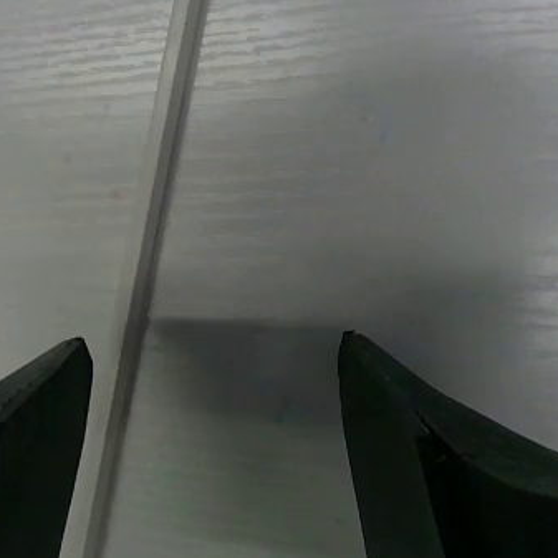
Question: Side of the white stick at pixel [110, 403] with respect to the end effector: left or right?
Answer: Left.

